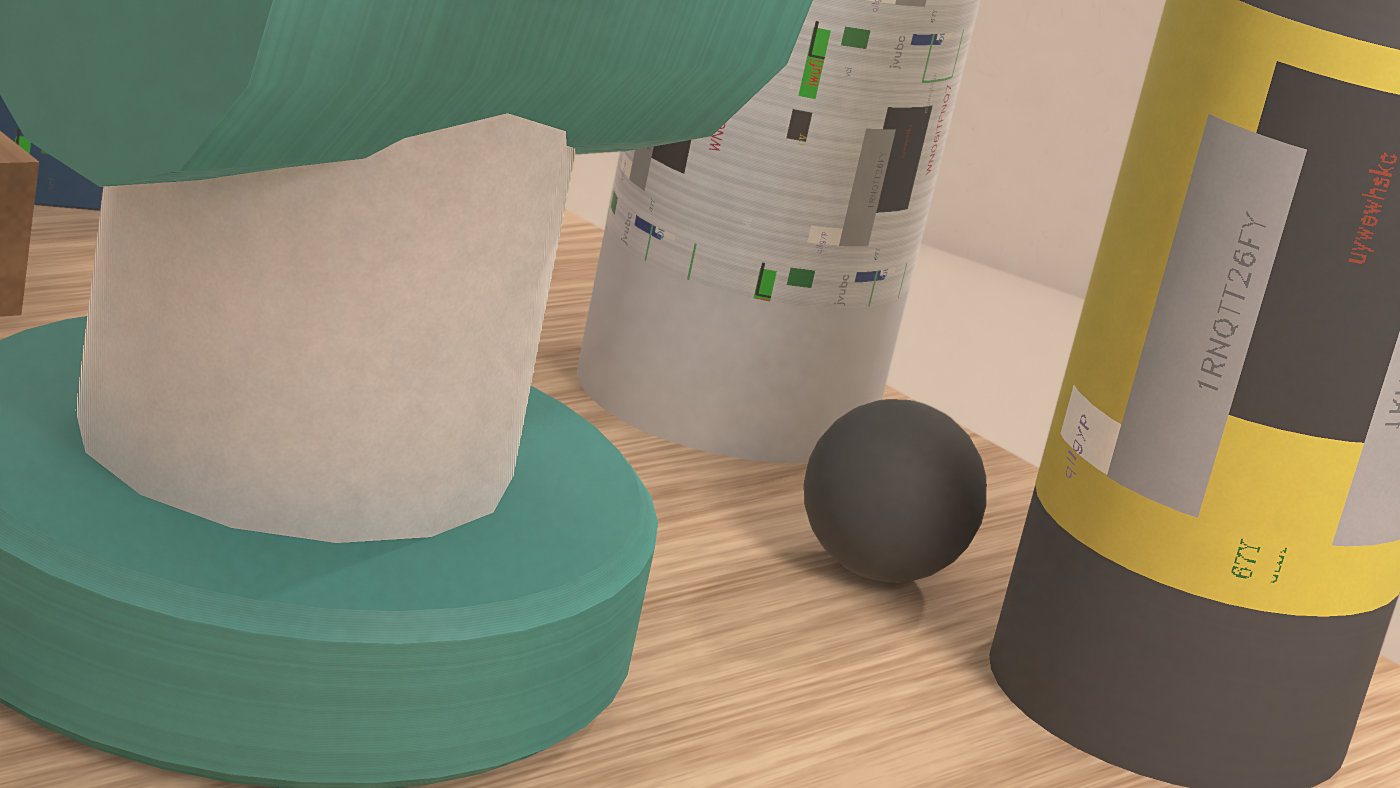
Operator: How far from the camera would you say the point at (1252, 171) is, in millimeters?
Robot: 479
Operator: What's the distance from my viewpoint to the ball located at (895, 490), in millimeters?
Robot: 556
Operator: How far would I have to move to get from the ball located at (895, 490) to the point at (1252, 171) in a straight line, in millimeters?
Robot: 114
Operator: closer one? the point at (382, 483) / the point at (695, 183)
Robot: point at (382, 483)
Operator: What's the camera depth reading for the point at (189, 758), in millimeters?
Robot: 444
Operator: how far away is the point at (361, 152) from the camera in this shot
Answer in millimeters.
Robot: 434
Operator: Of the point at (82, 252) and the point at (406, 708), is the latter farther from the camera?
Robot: no
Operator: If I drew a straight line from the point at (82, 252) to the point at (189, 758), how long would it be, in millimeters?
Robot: 252
